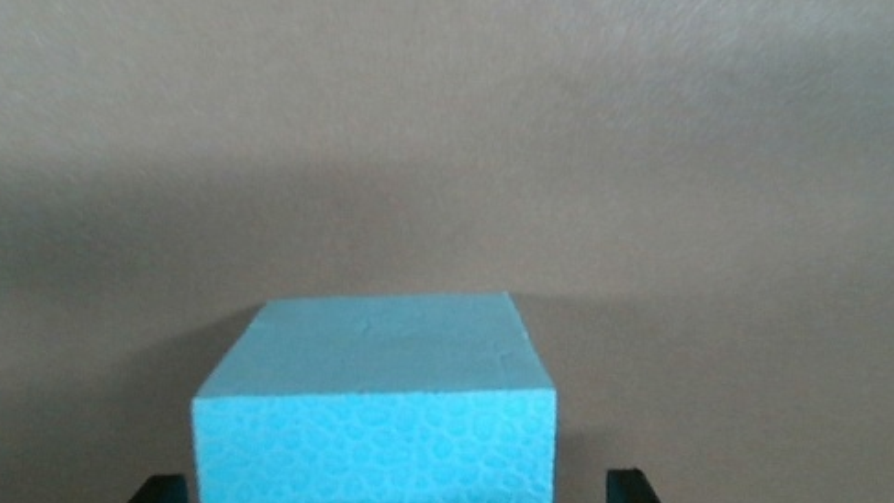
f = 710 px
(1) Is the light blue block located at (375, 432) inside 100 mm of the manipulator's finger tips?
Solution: Yes.
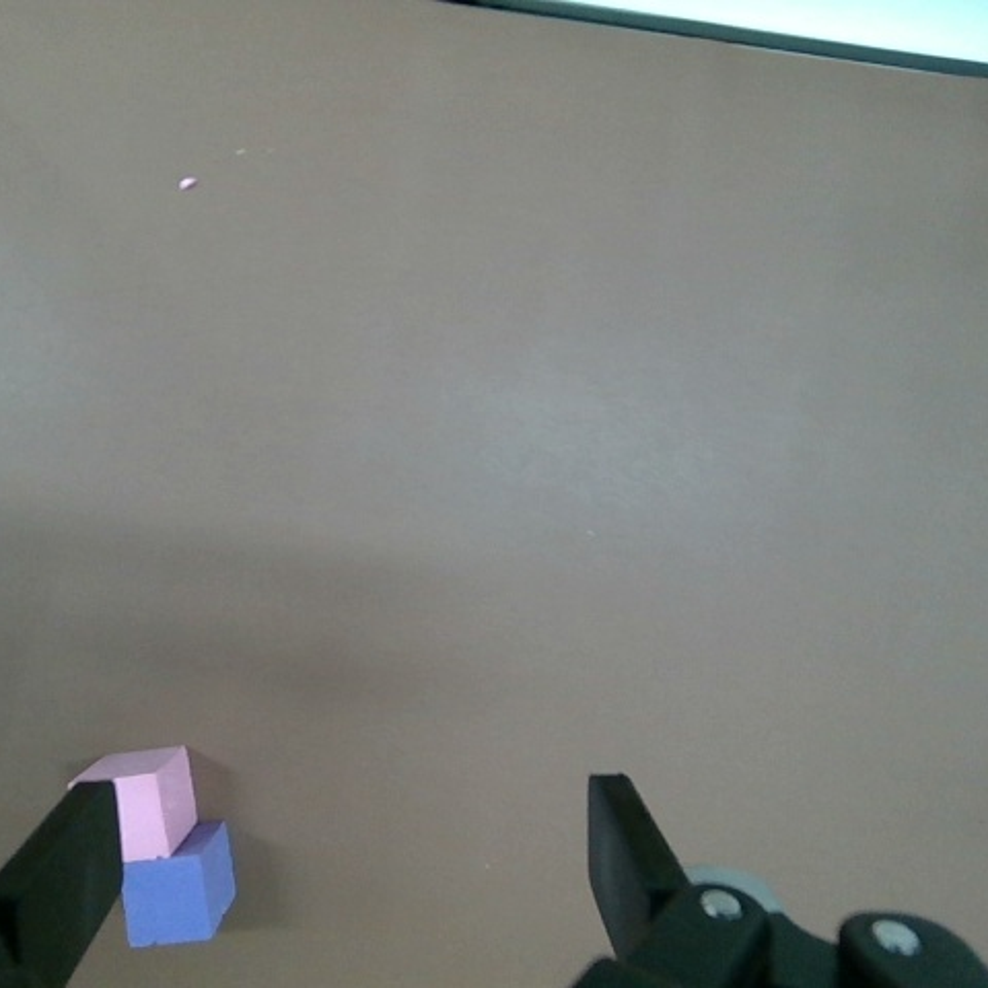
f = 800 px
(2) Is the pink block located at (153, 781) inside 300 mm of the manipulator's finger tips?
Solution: No.
